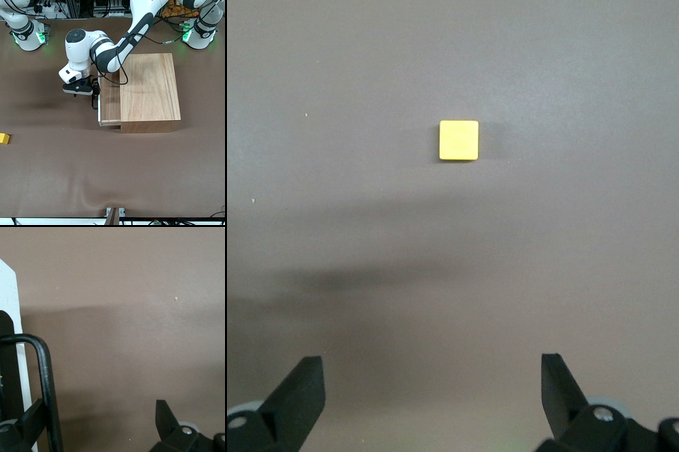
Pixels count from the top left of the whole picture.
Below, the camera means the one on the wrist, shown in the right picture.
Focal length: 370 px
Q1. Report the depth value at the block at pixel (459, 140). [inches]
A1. roughly 19 in

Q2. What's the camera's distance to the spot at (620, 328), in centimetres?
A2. roughly 57 cm

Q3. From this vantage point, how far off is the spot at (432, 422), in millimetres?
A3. roughly 626 mm

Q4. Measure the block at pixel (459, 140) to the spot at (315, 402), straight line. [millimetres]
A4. roughly 389 mm

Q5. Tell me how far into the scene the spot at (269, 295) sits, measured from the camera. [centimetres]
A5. roughly 59 cm

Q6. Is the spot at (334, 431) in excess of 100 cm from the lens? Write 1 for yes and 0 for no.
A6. 0

